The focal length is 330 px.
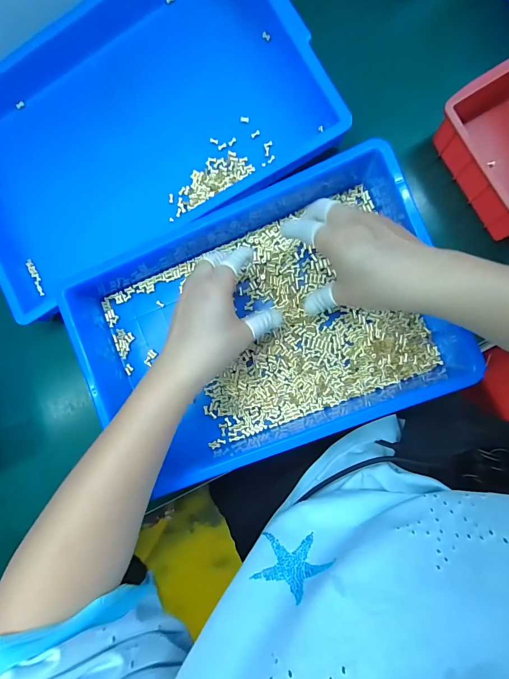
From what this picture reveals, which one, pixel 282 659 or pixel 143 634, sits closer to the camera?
pixel 282 659

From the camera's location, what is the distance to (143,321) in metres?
0.40

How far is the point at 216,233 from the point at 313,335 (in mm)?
161

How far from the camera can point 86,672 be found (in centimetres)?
20.4

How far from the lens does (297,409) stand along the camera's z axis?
371 mm

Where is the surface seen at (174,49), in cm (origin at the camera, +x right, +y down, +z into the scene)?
(-9.8, -35.7, 40.8)

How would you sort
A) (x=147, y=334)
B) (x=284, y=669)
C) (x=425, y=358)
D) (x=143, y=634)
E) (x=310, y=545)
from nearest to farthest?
1. (x=284, y=669)
2. (x=143, y=634)
3. (x=310, y=545)
4. (x=425, y=358)
5. (x=147, y=334)

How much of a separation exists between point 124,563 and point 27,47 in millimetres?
573

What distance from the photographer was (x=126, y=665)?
215 mm

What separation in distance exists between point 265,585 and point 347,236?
0.29 meters

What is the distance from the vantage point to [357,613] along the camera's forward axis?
22.3 centimetres

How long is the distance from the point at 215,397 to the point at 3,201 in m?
0.38

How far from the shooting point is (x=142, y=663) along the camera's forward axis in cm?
22.6

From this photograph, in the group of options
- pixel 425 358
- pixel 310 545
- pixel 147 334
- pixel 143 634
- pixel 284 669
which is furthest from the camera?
pixel 147 334

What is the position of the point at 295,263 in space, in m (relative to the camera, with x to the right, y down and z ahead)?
(0.046, -0.085, 0.373)

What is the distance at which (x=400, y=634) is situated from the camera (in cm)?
20.9

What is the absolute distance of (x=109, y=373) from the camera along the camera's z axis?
1.224ft

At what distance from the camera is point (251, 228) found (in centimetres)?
37.7

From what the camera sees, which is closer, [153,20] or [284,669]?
[284,669]

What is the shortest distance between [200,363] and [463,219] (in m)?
0.34

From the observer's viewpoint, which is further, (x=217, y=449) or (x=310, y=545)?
(x=217, y=449)

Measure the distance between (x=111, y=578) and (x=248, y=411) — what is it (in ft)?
0.62

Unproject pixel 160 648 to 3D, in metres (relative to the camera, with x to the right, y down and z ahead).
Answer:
(-0.069, 0.228, 0.244)
